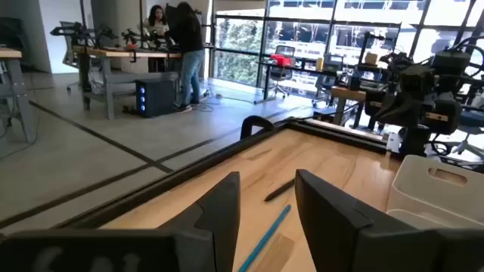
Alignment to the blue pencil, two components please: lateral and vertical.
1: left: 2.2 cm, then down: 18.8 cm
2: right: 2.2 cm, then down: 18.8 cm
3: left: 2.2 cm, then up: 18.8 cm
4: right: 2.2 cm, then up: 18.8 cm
2

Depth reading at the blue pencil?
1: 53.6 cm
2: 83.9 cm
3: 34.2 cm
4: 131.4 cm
3

